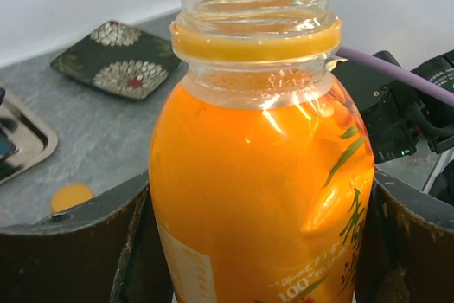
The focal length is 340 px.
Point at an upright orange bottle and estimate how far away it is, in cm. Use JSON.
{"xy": [247, 154], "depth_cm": 7.5}
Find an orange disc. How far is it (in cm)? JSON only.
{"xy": [72, 196], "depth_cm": 35.2}
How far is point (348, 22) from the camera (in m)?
0.865
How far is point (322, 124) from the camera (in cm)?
8.1
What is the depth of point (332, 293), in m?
0.091
